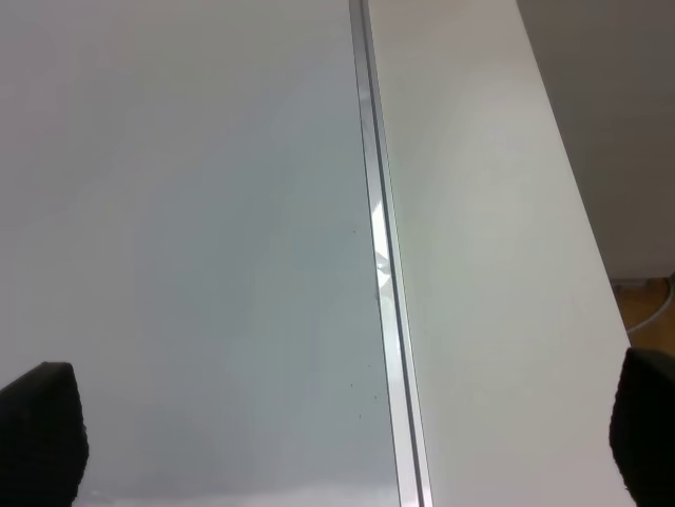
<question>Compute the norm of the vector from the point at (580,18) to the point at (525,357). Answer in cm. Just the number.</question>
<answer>55.2</answer>
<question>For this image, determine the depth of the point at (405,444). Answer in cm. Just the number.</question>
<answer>36.7</answer>
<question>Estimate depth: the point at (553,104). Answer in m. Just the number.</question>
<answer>0.909</answer>
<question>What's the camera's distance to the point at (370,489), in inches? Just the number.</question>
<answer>13.7</answer>
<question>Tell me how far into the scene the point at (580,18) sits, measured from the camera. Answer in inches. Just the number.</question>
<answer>31.0</answer>
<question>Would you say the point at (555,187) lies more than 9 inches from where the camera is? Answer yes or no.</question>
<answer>Yes.</answer>
